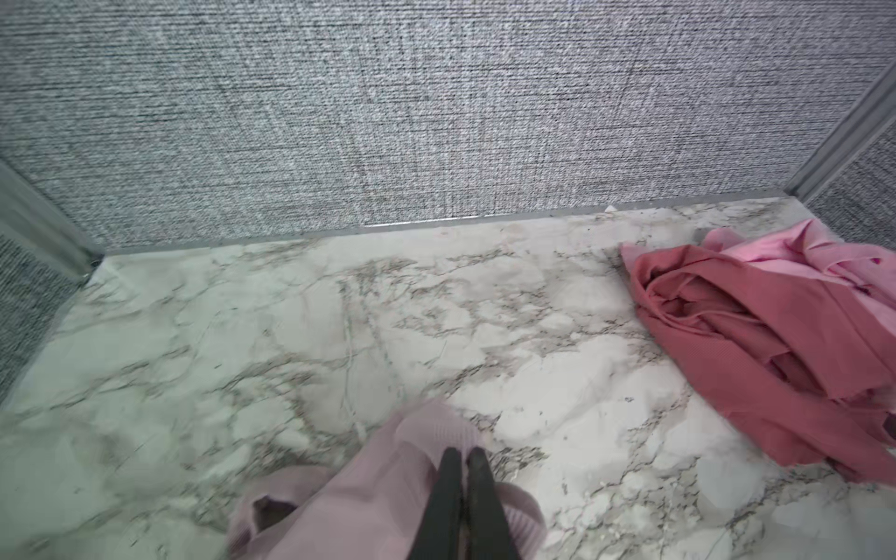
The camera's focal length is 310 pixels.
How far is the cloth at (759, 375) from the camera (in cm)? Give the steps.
Actual size ≈ 15.2 cm
Opposite edges: (745, 433), (785, 275)
Size in pixels = √((785 - 745)² + (433 - 275)²) = 163 px
Distance = focal length · actual size / size in pixels = 310 · 15.2 / 163 = 28.9 cm
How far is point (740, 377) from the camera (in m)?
0.302
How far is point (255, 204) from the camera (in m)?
0.460
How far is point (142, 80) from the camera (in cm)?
33.5
